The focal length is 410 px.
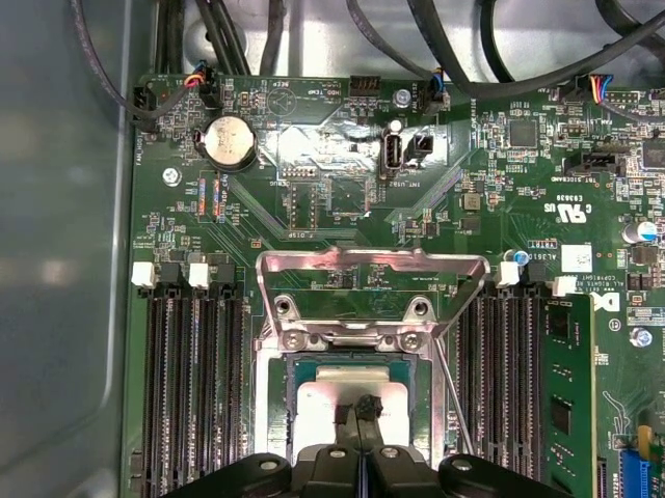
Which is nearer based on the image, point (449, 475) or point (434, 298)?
point (449, 475)

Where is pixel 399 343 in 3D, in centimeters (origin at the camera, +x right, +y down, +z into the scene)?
(2.7, 3.5, 16.4)

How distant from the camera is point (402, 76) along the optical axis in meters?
0.185

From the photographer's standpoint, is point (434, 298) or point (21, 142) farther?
point (434, 298)

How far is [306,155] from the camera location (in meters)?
0.171

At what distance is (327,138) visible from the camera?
17.2 cm

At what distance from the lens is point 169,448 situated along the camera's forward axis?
161 mm

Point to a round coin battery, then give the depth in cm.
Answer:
(228,139), 16.5 cm

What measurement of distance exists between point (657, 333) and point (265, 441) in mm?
168

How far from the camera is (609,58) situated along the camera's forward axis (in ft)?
0.536

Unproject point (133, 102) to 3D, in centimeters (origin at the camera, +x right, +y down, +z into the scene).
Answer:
(-7.9, -6.1, 16.4)

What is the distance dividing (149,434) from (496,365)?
141 mm

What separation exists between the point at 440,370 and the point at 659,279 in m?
0.101

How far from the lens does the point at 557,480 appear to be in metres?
0.153

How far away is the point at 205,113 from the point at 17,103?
0.241ft

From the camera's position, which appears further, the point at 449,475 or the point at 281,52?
the point at 281,52

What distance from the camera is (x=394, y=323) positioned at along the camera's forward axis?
16.4 centimetres

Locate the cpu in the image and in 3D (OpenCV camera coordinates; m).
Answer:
[321, 399], at (-0.004, 0.056, 0.157)

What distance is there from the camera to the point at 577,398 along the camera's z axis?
14.3 centimetres
